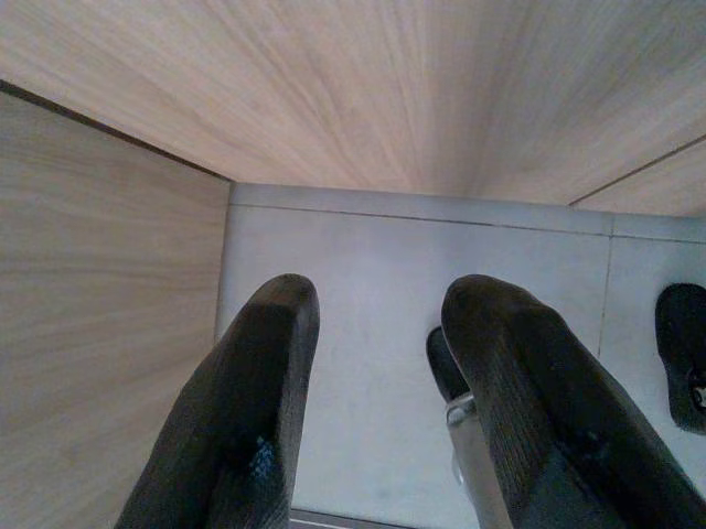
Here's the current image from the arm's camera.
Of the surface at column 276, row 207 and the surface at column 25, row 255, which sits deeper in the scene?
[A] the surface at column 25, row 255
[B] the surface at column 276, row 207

[B] the surface at column 276, row 207

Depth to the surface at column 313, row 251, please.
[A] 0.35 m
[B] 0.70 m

[B] 0.70 m

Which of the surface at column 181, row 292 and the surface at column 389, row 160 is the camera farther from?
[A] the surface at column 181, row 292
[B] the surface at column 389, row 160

[A] the surface at column 181, row 292

